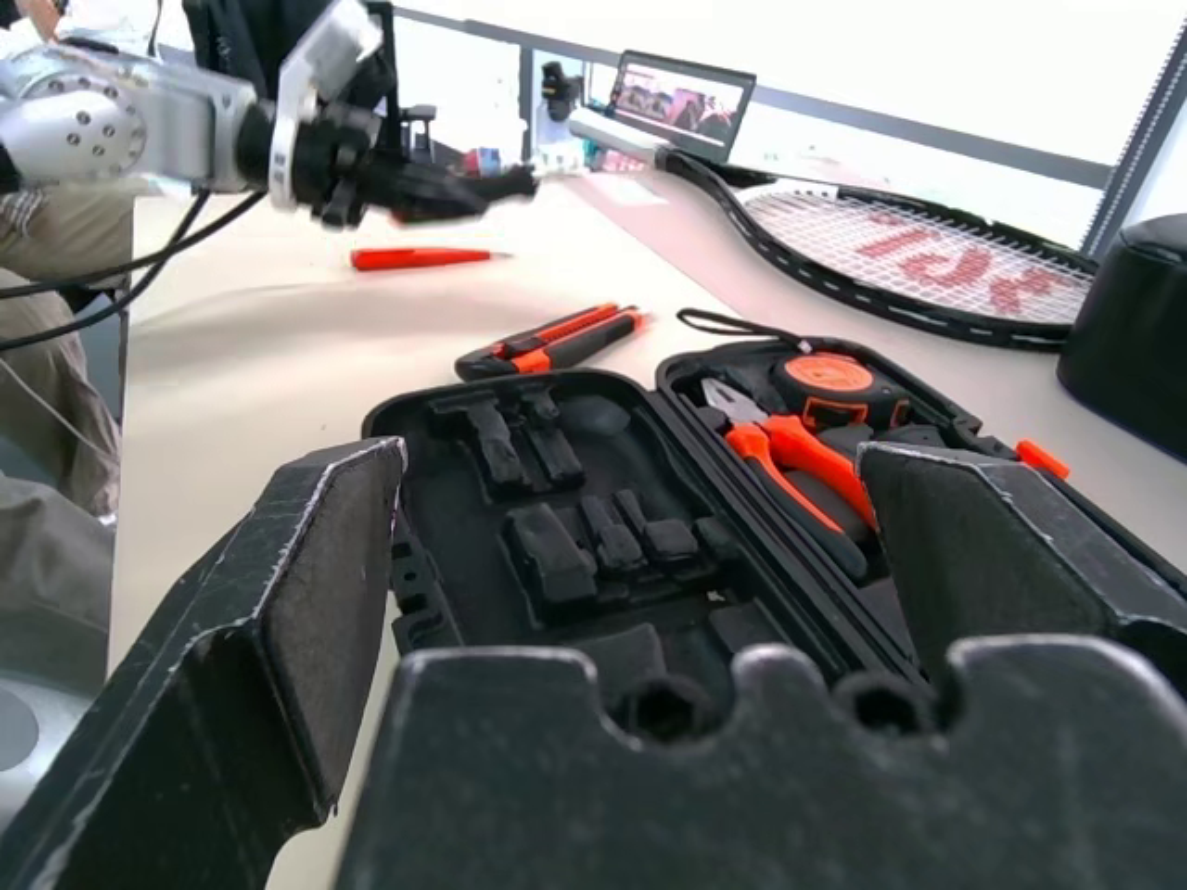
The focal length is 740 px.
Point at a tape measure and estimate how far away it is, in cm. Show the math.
Location: (826, 388)
Edge pixels: (779, 391), (904, 391)
Size in the image = 904 − 779 = 125 px
Real size ≈ 6.4 cm
Distance from the camera = focal length × real size / size in the image = 740 × 6.4 / 125 = 37.9 cm
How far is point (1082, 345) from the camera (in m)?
0.45
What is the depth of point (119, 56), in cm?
36.3
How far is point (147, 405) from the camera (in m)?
0.38
